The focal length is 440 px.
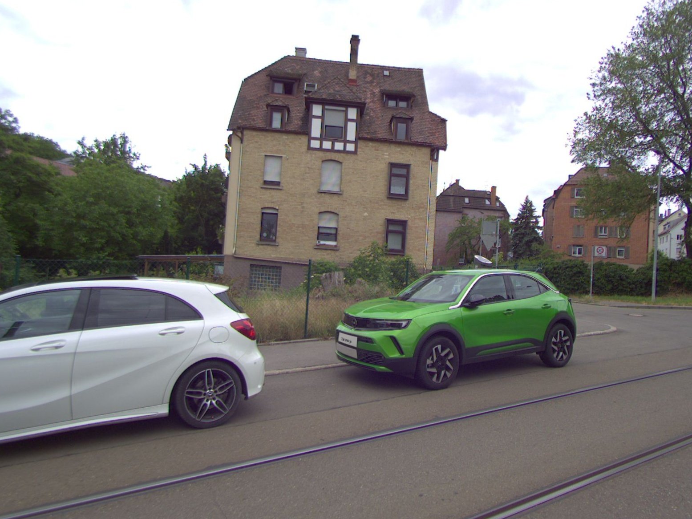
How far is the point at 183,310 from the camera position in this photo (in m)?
4.32

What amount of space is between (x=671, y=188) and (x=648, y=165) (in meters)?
2.96

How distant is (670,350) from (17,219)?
4959cm

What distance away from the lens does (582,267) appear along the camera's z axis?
2998 centimetres

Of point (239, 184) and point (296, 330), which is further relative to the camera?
point (239, 184)

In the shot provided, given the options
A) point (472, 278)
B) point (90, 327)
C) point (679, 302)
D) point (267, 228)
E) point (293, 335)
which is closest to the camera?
point (90, 327)

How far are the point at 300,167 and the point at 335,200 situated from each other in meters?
2.74

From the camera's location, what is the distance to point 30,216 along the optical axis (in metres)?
44.9

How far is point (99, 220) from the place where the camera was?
133ft

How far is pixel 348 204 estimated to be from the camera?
25691mm

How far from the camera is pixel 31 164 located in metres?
39.5

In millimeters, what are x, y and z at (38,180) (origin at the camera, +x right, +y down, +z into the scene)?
(-28787, -7090, 41805)

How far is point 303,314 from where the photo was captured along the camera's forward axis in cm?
909

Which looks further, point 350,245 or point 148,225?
point 148,225

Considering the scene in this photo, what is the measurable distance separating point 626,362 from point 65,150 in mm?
69033

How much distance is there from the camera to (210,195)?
55.0m

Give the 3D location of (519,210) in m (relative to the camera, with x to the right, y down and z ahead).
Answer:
(24.86, -6.74, 62.13)

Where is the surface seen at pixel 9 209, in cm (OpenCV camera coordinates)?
(-3354, -476, 4449)

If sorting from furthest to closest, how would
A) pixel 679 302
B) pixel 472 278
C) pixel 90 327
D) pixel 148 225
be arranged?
1. pixel 148 225
2. pixel 679 302
3. pixel 472 278
4. pixel 90 327

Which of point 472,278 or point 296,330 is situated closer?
point 472,278

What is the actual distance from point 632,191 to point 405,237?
48.7 feet

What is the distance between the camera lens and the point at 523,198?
63.4 meters

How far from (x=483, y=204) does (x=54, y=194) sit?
5993 centimetres
